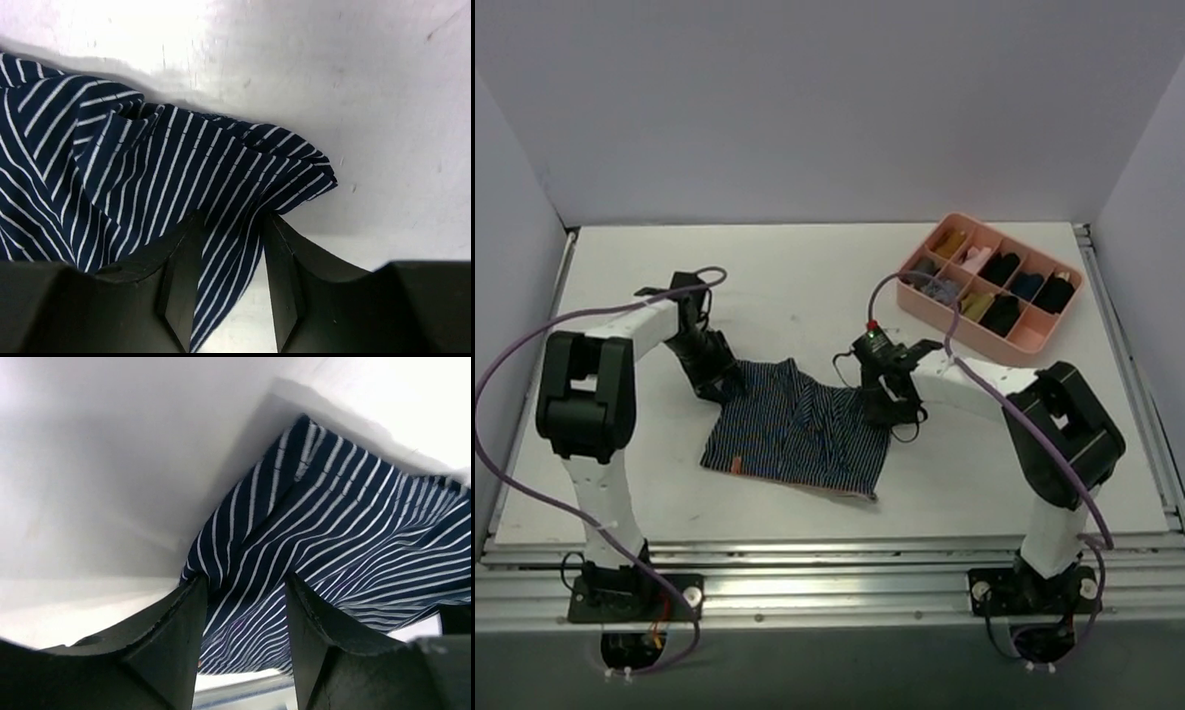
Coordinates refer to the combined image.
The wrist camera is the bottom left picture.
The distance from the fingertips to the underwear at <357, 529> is 5.5 centimetres.
